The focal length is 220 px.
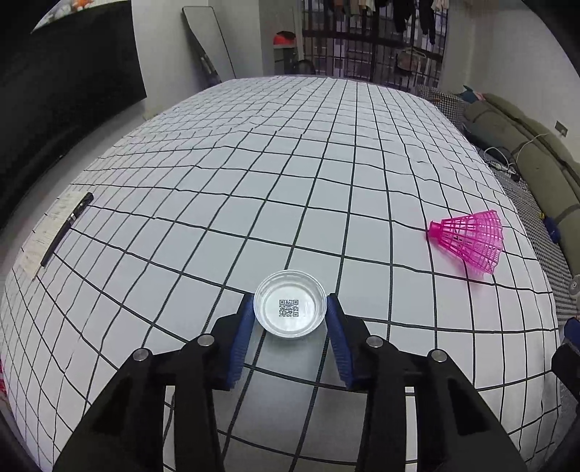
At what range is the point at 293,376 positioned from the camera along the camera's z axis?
4.41 inches

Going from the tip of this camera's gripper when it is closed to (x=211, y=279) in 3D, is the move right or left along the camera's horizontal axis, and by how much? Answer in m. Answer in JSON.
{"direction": "left", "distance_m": 0.057}

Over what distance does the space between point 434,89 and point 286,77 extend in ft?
3.21

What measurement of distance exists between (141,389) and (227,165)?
252 millimetres

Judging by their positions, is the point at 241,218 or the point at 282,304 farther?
the point at 241,218

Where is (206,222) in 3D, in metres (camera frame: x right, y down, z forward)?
(-0.076, -0.019, 0.191)

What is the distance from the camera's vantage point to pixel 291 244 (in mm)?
173

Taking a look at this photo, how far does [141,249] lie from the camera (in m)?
0.17

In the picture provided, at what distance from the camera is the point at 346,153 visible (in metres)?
0.27

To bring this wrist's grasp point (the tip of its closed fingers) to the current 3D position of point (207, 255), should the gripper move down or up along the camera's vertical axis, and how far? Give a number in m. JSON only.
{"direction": "up", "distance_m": 0.025}

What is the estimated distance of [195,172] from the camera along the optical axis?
0.813ft

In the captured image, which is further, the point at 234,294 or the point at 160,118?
the point at 160,118

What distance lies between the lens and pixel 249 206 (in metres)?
0.20

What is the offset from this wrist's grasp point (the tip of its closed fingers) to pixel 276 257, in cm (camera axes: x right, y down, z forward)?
(-1.0, -2.4, 3.5)

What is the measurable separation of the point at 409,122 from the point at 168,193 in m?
0.46

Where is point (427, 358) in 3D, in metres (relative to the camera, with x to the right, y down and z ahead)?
(0.051, 0.043, 0.063)

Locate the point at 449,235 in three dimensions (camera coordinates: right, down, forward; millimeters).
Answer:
(137, -6, 157)

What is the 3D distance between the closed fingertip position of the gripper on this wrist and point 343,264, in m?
0.05

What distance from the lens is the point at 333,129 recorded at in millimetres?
317

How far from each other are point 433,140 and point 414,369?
0.42 meters

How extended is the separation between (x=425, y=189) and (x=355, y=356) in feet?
0.73

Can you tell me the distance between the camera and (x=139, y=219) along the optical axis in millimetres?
199

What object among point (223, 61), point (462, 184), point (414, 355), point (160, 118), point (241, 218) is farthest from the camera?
point (223, 61)

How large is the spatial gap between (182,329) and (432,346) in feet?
0.55

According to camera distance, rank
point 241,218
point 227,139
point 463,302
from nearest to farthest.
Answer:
point 463,302 → point 241,218 → point 227,139

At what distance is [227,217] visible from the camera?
0.19 meters

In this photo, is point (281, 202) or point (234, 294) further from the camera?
point (281, 202)
